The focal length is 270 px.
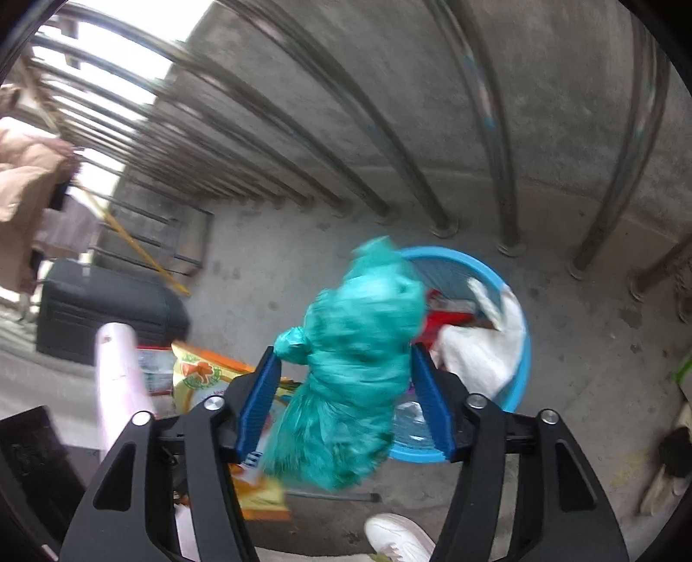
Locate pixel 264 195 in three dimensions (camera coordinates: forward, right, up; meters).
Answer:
(0.855, -0.269, 0.308)

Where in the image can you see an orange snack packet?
(208, 372)

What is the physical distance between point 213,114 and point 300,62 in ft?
0.98

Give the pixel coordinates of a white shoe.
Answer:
[398,536]

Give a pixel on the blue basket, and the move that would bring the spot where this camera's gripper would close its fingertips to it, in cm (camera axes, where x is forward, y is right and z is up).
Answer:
(515,381), offset (7.0, 16.0, -5.4)

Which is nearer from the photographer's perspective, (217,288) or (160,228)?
(217,288)

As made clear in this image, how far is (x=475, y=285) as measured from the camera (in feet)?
0.81

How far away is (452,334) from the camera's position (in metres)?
0.26

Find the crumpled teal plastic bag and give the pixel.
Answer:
(355, 355)

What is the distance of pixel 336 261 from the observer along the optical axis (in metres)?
0.66

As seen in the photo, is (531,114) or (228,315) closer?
(531,114)

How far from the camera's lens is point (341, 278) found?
0.64 m

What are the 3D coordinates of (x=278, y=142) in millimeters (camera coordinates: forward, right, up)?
(593, -163, 360)

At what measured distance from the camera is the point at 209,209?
131.9 cm

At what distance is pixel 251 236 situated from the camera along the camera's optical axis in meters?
0.94

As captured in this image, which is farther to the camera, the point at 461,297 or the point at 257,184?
the point at 257,184

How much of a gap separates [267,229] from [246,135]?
0.46m

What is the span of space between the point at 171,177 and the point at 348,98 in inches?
50.11

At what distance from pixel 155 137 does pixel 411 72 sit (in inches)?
31.01

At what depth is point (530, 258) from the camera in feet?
1.26

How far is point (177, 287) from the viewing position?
49.53 inches
